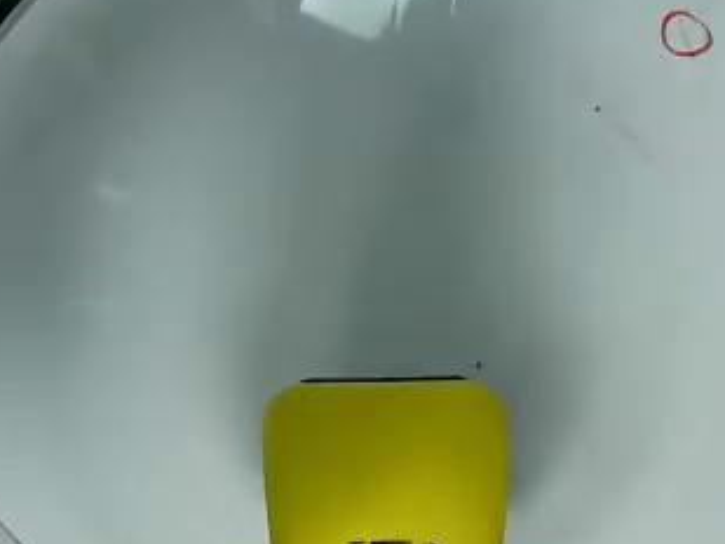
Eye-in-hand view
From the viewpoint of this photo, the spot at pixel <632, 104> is 16.1 cm away.
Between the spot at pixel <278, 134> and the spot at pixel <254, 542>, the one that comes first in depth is the spot at pixel <254, 542>.
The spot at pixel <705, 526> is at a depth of 12.5 cm.
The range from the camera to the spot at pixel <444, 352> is 14.7 cm.
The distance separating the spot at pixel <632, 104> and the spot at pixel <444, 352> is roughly 12.0 cm.
